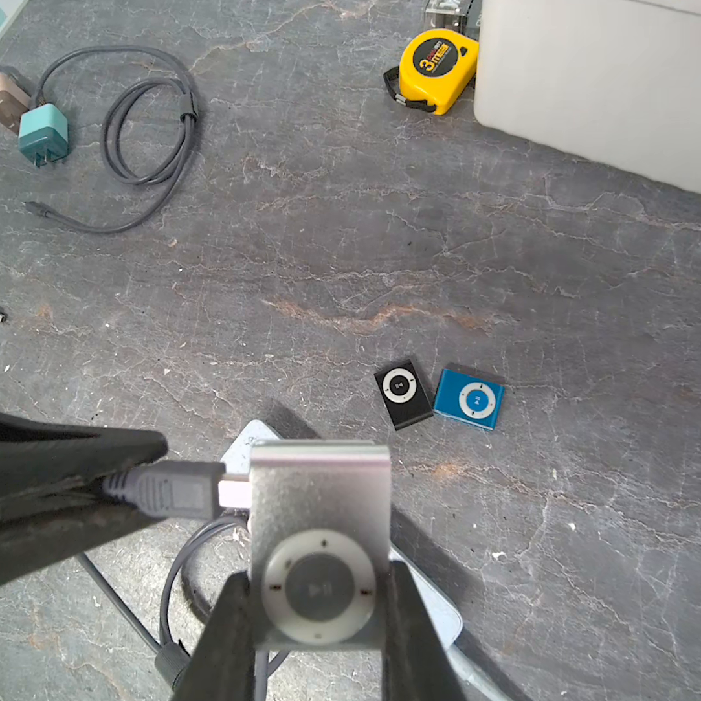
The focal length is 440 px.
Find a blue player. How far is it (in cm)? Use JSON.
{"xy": [470, 397], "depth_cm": 28.8}
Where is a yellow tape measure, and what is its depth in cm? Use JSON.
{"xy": [439, 68], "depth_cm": 34.2}
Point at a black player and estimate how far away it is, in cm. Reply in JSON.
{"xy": [402, 392], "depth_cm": 30.4}
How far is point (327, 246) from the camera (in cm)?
35.6
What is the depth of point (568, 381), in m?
0.29
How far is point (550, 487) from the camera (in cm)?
27.5
